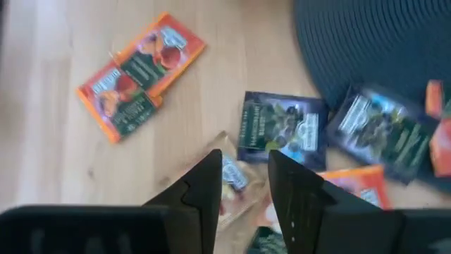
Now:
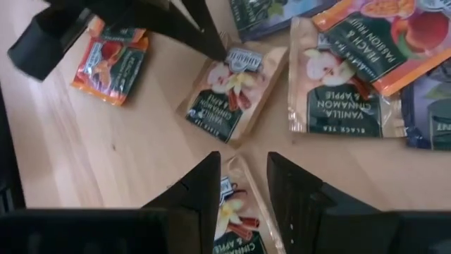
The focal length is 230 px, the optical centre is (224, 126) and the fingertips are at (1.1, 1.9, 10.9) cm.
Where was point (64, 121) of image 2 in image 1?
[54, 122]
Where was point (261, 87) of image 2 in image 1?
[236, 204]
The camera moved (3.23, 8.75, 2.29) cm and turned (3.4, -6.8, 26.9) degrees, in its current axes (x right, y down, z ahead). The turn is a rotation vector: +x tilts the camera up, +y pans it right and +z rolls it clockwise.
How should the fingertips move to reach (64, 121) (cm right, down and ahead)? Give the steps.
In image 1: (54, 122)
Lens distortion: small
With the camera's turn undone = (54, 122) rotated by (-3.4, 6.8, -26.9) degrees = (109, 201)
Parallax in y = 201 - 121 = 80 px
Pixels from centre = 201 - 126 = 75 px
Depth = (focal length * move down - pixels from centre * move ahead) / parallax = (230 * 8.75 - 75 * 2.29) / 80 = (2012.5 - 171.75) / 80 = 1840.75 / 80 = 23.0 cm
Right of the camera ≈ -16.2 cm
Down from the camera ≈ -0.5 cm
From the fingertips = (right, down, depth) - fingertips = (-16.2, -0.5, 23.0) - (1.1, 1.9, 10.9) = (-17.3, -2.4, 12.1) cm
Would closing now pinch that exact spot? no
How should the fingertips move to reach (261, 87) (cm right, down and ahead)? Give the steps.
In image 1: (236, 204)
Lens distortion: small
With the camera's turn undone = (236, 204) rotated by (-3.4, 6.8, -26.9) degrees = (302, 200)
Parallax in y = 200 - 87 = 113 px
Pixels from centre = 200 - 126 = 74 px
Depth = (focal length * move down - pixels from centre * move ahead) / parallax = (230 * 8.75 - 74 * 2.29) / 113 = (2012.5 - 169.46) / 113 = 1843.04 / 113 = 16.3 cm
Right of the camera = (x - centre x) * depth / focal length = (261 - 224) * 16.3 / 230 = 2.6 cm
Down from the camera = (y - centre y) * depth / focal length = (87 - 126) * 16.3 / 230 = -2.8 cm
From the fingertips = (right, down, depth) - fingertips = (2.6, -2.8, 16.3) - (1.1, 1.9, 10.9) = (1.5, -4.7, 5.4) cm
Would closing now pinch that exact spot? no
